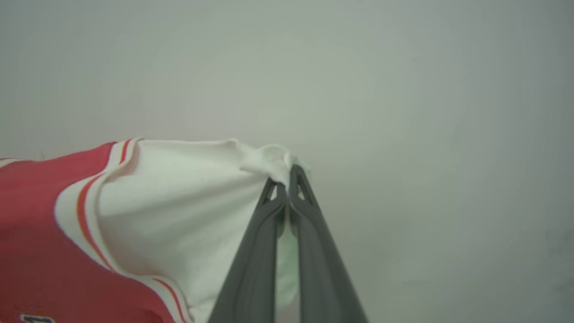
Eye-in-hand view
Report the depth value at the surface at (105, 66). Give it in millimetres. 179
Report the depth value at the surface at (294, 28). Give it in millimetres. 170
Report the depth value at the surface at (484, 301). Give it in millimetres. 266
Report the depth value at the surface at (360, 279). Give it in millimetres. 251
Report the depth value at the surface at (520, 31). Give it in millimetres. 167
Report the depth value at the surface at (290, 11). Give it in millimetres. 166
